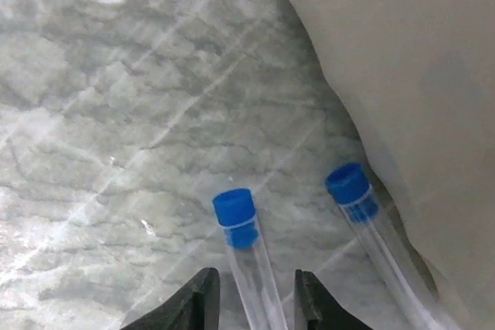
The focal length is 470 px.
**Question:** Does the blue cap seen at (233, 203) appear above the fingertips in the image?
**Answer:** Yes.

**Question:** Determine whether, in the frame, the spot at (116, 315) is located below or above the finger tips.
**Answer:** Below.

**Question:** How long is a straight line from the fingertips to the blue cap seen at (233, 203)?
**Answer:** Approx. 2.4 cm.

